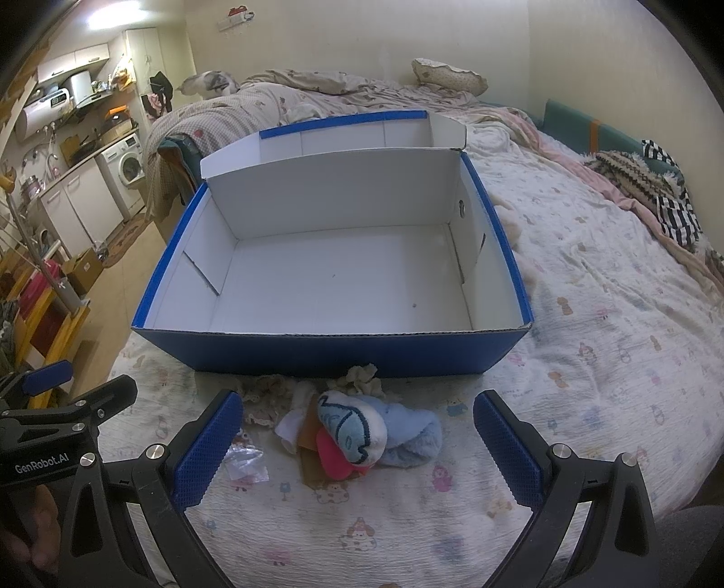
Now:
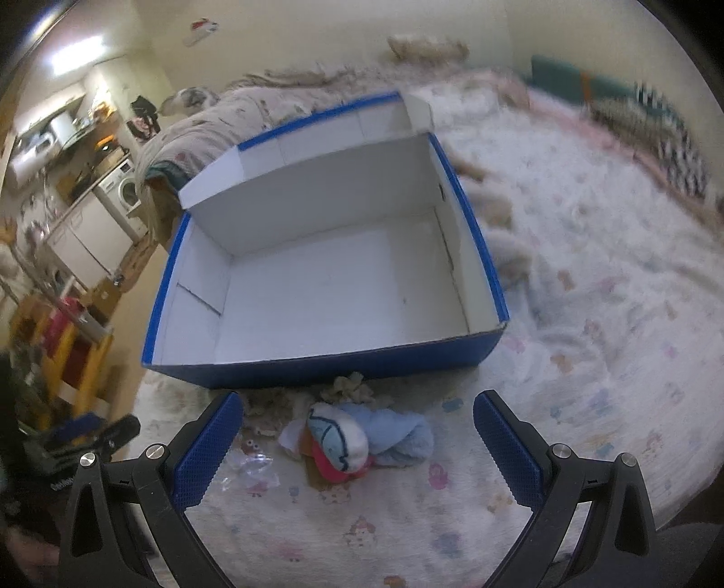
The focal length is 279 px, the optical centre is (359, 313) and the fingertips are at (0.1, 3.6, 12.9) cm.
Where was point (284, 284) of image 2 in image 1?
[290, 273]
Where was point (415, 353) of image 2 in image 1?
[432, 346]
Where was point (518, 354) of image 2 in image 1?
[519, 368]
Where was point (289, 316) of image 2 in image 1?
[293, 305]
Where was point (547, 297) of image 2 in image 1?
[546, 320]
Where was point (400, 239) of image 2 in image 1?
[414, 246]
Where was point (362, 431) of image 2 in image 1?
[382, 420]
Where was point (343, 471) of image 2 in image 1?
[358, 463]
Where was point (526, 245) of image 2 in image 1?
[533, 269]
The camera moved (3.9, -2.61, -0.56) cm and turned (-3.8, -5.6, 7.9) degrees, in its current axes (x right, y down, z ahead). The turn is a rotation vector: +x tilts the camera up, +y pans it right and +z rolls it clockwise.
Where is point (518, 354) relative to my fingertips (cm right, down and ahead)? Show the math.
In image 1: (519, 368)
Lens distortion: too large to triangulate
Depth: about 25.0 cm
Right of the camera: about 16.2 cm
Down from the camera: about 4.2 cm
From the fingertips = (right, down, depth) - fingertips = (16.2, 4.2, 25.0) - (0.1, 3.6, 12.9) = (16.1, 0.6, 12.1) cm
Would closing now pinch that exact spot? no
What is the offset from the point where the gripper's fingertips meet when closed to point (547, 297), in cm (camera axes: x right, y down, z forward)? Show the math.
In image 1: (546, 320)
Lens distortion: too large to triangulate
Depth: about 26.9 cm
Right of the camera: about 21.6 cm
Down from the camera: about -1.9 cm
From the fingertips = (right, down, depth) - fingertips = (21.6, -1.9, 26.9) - (0.1, 3.6, 12.9) = (21.5, -5.5, 14.0) cm
Would closing now pinch that exact spot? no
